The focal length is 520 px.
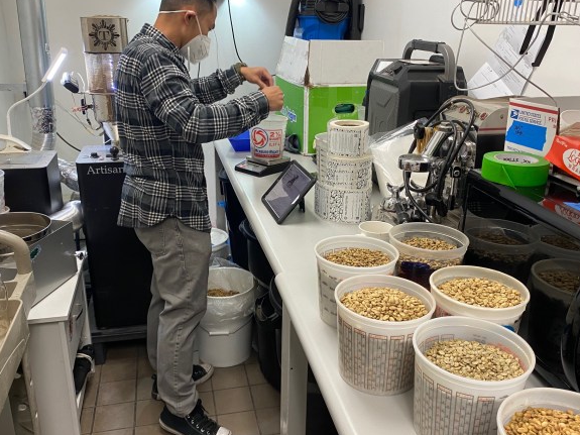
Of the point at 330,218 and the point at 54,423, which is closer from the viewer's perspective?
the point at 330,218

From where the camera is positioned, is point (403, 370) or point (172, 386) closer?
point (403, 370)

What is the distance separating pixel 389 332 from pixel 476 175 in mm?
438

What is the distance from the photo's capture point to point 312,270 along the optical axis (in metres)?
1.31

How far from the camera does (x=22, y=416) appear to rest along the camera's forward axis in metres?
1.53

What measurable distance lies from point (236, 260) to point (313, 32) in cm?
131

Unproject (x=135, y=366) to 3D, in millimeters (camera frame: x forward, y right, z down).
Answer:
(2436, -709, 687)

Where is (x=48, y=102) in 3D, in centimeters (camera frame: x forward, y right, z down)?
(273, -123, -59)

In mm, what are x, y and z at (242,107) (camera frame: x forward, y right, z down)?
(1667, -149, -347)

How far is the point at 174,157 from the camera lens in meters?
1.75

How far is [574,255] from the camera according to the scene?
0.78 metres

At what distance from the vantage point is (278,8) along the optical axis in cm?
339

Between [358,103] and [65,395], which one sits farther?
[358,103]

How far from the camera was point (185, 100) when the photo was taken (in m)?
1.59

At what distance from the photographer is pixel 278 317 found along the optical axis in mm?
2007

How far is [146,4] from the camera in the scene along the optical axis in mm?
3199

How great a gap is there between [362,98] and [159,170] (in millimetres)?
965

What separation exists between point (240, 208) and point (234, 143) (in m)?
0.41

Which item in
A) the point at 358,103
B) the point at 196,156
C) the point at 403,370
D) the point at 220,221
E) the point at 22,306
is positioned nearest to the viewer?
the point at 403,370

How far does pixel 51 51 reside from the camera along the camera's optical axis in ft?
10.3

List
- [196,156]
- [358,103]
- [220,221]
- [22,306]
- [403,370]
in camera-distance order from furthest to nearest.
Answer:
[220,221] → [358,103] → [196,156] → [22,306] → [403,370]

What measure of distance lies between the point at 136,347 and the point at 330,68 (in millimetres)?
1606

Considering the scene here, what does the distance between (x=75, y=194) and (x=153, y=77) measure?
118 centimetres
